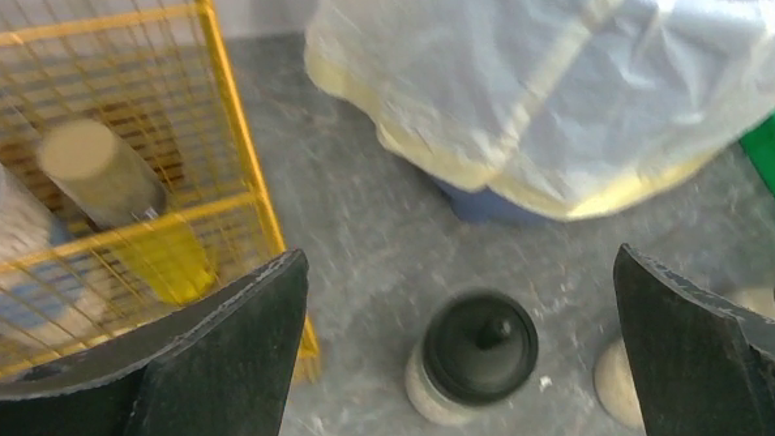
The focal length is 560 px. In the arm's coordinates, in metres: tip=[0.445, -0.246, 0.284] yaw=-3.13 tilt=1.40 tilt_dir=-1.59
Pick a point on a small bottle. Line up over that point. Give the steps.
Small bottle: pixel (101, 172)
Spot straight below the gripper: (386, 419)
Offset right in the picture ≈ -0.132 m
Offset up in the picture ≈ 0.063 m
Picture right, in the arm's axes = (cos(yaw), sin(yaw)) = (cos(-3.13), sin(-3.13)) = (-1.000, -0.012)
Picture up, in the arm's axes = (-sin(yaw), cos(yaw)) = (0.012, -1.000)
Move = offset right × picture right + offset up × picture up = -0.132 × (-1.000, -0.012) + 0.063 × (0.012, -1.000) = (0.133, -0.061) m
Target = tip + move = (0.445, -0.246) + (0.133, -0.061) = (0.578, -0.307) m
Distance to move = √(0.133² + (-0.061)²) = 0.146 m
Lined up before the move (within 0.02 m)? 0.146 ≥ 0.02, so no
